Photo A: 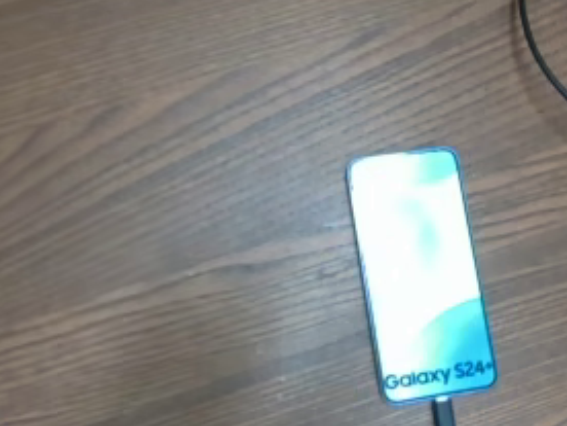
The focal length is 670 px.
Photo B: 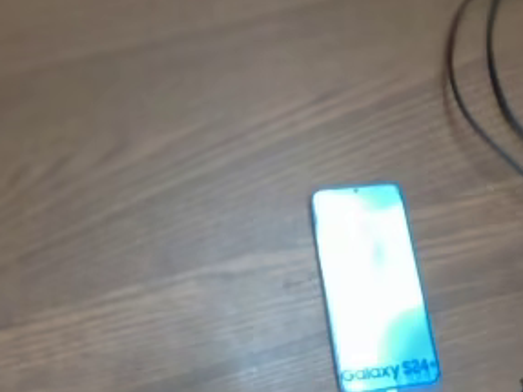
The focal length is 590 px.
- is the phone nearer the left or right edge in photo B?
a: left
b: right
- b
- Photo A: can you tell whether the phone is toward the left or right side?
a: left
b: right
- b
